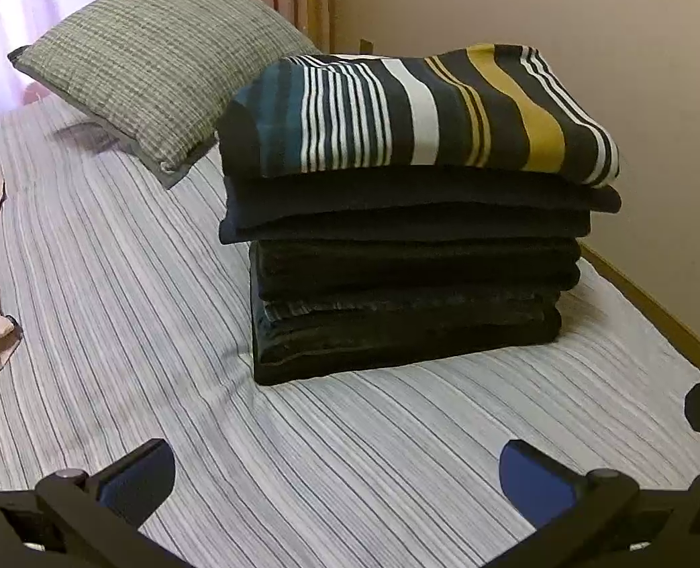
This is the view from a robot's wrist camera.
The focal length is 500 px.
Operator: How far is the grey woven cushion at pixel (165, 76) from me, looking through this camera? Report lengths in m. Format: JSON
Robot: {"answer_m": 0.71}
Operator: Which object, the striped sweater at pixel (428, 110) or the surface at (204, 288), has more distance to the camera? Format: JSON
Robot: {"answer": "surface at (204, 288)"}
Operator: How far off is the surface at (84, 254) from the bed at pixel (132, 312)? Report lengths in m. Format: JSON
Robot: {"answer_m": 0.15}
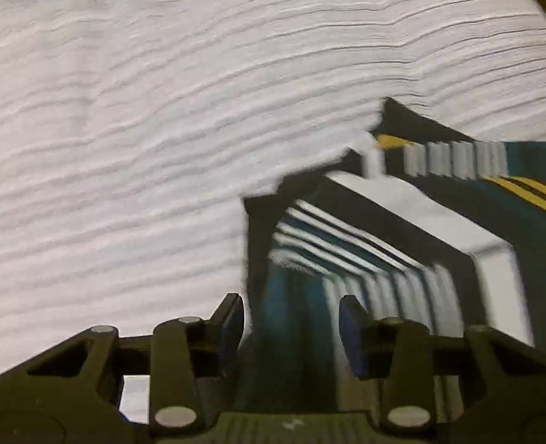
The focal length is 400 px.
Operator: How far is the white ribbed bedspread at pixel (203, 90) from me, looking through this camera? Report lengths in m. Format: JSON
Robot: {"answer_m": 0.30}
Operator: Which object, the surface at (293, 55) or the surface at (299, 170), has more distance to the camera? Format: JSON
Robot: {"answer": "surface at (293, 55)"}
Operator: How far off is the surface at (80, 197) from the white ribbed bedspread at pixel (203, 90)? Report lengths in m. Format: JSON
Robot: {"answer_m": 0.13}
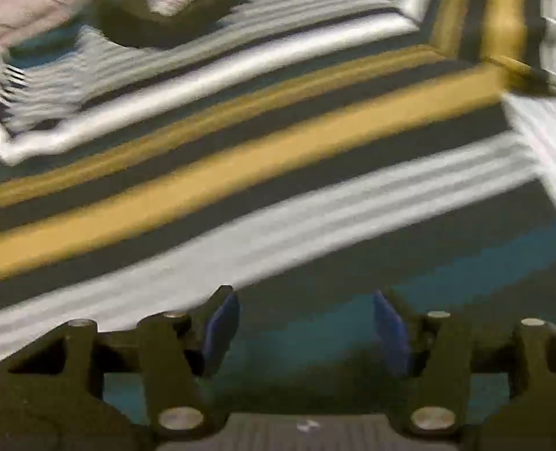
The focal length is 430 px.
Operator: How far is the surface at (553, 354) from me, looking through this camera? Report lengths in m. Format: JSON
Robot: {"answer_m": 0.08}
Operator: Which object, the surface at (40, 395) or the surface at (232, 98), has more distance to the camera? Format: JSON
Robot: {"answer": "surface at (232, 98)"}
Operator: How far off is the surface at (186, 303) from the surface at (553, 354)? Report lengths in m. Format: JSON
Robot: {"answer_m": 0.23}
